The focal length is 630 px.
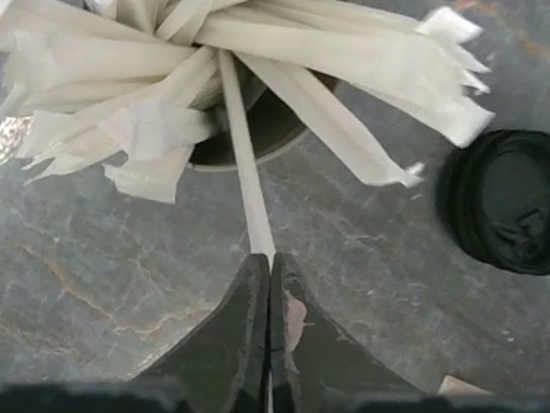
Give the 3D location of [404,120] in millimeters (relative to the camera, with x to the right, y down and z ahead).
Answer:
(87, -58, 421)

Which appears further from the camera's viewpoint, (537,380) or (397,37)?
(537,380)

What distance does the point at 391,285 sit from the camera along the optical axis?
0.436 metres

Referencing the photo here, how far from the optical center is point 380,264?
0.431 meters

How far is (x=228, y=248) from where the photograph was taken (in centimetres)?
40.3

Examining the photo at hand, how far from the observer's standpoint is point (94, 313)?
38.7 centimetres

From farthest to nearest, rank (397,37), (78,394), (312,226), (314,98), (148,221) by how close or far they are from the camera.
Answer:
1. (312,226)
2. (148,221)
3. (314,98)
4. (397,37)
5. (78,394)

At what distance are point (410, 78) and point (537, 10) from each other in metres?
0.320

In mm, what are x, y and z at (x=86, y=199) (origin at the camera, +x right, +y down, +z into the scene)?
(-112, -4, 376)

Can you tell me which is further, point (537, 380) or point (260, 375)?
point (537, 380)

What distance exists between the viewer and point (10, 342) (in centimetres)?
37.7

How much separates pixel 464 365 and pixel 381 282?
95 millimetres

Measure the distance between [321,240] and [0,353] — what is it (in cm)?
20.9

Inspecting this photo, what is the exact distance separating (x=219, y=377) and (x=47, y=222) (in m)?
0.318

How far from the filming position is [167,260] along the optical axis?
1.291 ft

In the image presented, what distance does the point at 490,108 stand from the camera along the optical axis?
43.7 centimetres

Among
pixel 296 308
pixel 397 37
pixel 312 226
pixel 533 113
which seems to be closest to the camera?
pixel 296 308

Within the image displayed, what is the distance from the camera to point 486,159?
39.5cm

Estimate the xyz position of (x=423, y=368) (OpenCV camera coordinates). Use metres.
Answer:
(0.106, 0.115, 0.452)

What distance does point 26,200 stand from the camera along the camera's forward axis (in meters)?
0.367

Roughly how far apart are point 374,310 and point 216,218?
12.8 centimetres

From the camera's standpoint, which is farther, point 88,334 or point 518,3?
point 518,3

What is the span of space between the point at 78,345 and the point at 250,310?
0.311 metres
